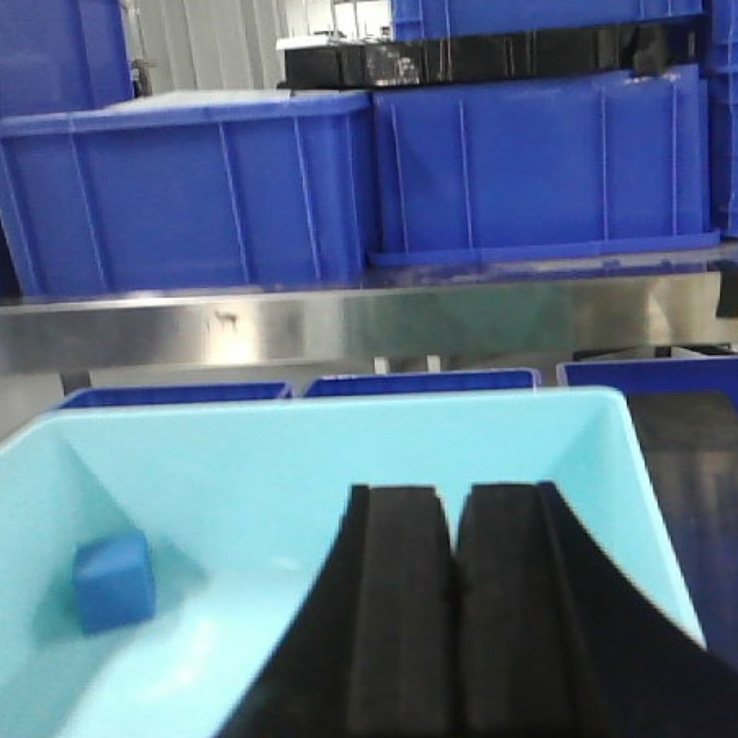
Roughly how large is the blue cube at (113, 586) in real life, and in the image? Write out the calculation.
Actual span: about 4.8 cm
Endpoints: (105, 536), (120, 627)
Span in pixels = sqrt((120 - 105)^2 + (627 - 536)^2) = 92 px
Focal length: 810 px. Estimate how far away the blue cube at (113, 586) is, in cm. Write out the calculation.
Depth = focal length * actual span / span in pixels = 810 * 4.8 / 92 = 42.3 cm
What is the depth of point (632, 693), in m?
0.072
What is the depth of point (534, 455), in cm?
42.6
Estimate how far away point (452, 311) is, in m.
0.647
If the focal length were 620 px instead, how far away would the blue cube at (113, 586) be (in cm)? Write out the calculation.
Depth = focal length * actual span / span in pixels = 620 * 4.8 / 92 = 32.3 cm
